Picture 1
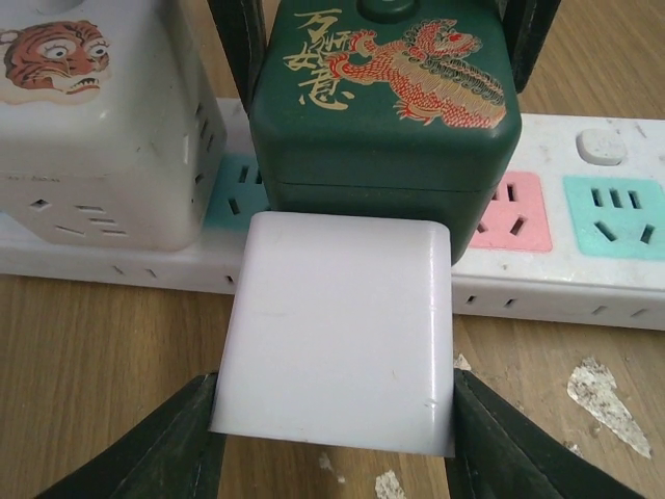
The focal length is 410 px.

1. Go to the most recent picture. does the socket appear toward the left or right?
Right.
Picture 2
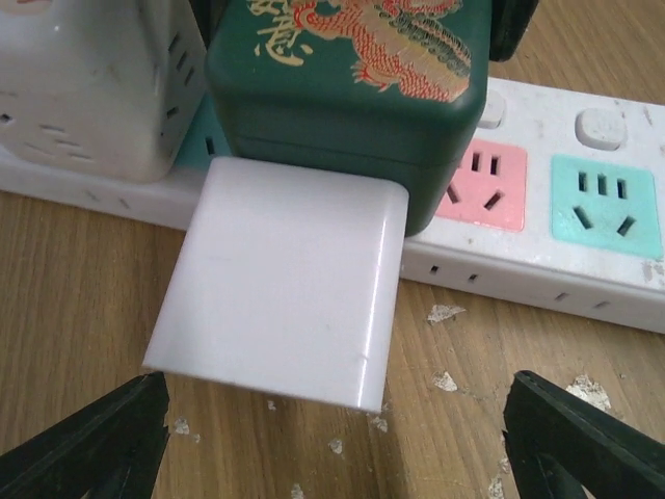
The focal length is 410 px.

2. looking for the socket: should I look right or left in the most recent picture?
Right.
